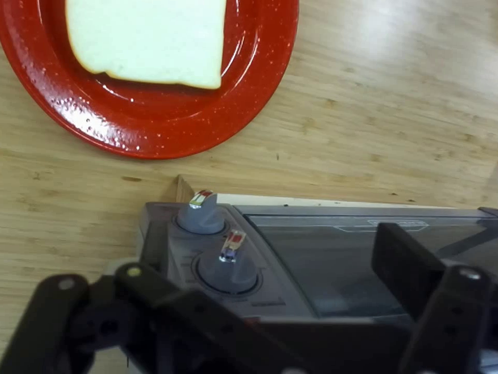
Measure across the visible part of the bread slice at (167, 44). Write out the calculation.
Physical size ≈ 12.9 cm
Endpoints: (70, 44), (223, 44)
Size in pixels = 223 − 70 = 153 px
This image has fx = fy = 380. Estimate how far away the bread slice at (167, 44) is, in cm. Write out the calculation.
Distance from the camera = focal length × physical size ÷ size in pixels = 380 × 12.9 ÷ 153 = 32.0 cm
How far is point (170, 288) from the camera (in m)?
0.106
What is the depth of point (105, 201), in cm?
37.2
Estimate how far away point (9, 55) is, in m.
0.297
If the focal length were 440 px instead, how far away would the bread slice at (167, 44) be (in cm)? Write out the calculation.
Distance from the camera = focal length × physical size ÷ size in pixels = 440 × 12.9 ÷ 153 = 37.1 cm
